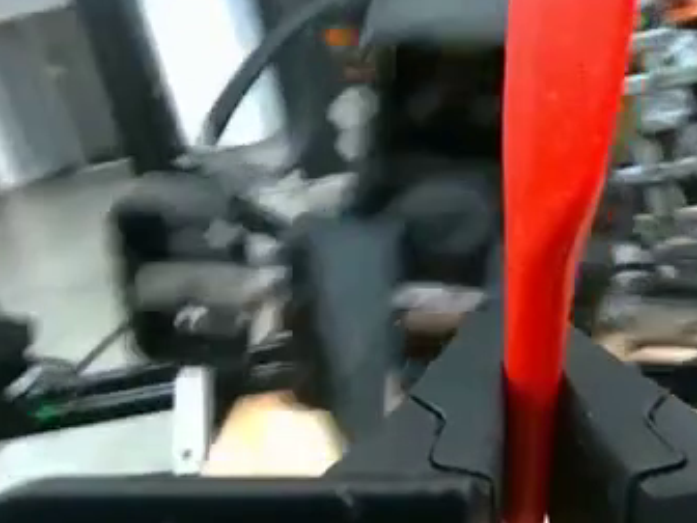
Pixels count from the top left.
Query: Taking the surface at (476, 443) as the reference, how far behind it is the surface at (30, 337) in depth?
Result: 68.7 cm.
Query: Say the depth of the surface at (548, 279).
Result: 7.2 cm.
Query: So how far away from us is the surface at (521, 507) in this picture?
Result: 8.2 cm.
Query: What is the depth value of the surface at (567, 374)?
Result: 7.8 cm.
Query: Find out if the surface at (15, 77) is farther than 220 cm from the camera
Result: Yes.
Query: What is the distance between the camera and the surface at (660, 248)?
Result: 18.1 cm.
